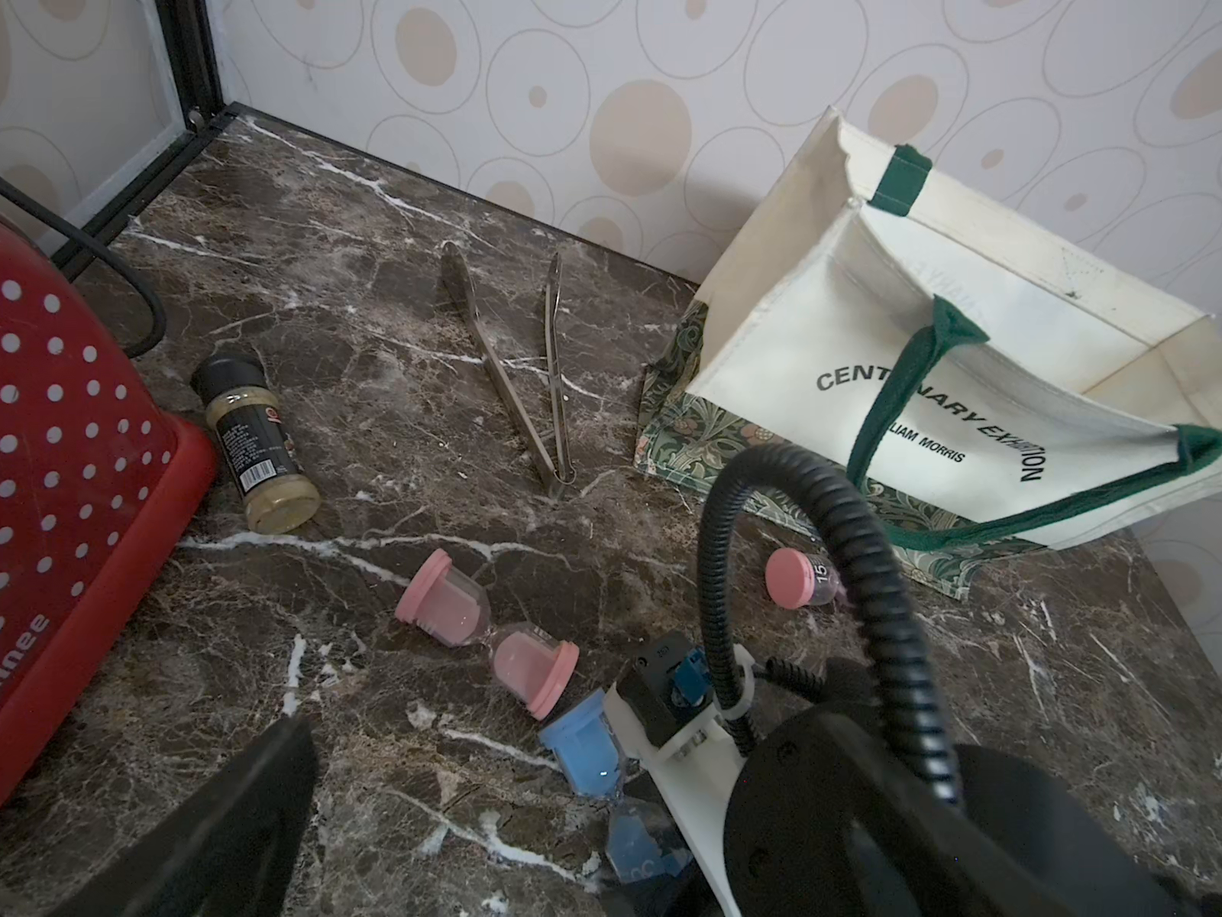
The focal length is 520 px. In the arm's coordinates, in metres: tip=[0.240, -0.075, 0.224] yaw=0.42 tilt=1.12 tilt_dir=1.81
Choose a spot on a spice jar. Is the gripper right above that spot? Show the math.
Spice jar: pixel (241, 415)
Where the gripper would land: (416, 811)
Gap right in the image ≈ -0.134 m
Gap up in the image ≈ 0.181 m
Image right, in the arm's axes = (cos(yaw), sin(yaw)) = (cos(0.42), sin(0.42)) = (0.913, 0.408)
Image up, in the arm's axes = (-sin(yaw), cos(yaw)) = (-0.408, 0.913)
Move = gap right × image right + gap up × image up = -0.134 × (0.913, 0.408) + 0.181 × (-0.408, 0.913) = (-0.196, 0.111) m
New position = tip + move = (0.240, -0.075) + (-0.196, 0.111) = (0.044, 0.036) m
Distance to move = √((-0.196)² + 0.111²) = 0.225 m
Lined up (within 0.02 m)? 0.225 ≥ 0.02, so no
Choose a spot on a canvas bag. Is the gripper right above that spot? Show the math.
Canvas bag: pixel (919, 335)
Where the gripper would land: (416, 811)
Gap right in the image ≈ 0.203 m
Gap up in the image ≈ 0.187 m
Image right, in the arm's axes = (cos(yaw), sin(yaw)) = (cos(0.42), sin(0.42)) = (0.913, 0.408)
Image up, in the arm's axes = (-sin(yaw), cos(yaw)) = (-0.408, 0.913)
Move = gap right × image right + gap up × image up = 0.203 × (0.913, 0.408) + 0.187 × (-0.408, 0.913) = (0.109, 0.254) m
New position = tip + move = (0.240, -0.075) + (0.109, 0.254) = (0.349, 0.179) m
Distance to move = √(0.109² + 0.254²) = 0.276 m
Lined up (within 0.02 m)? 0.276 ≥ 0.02, so no
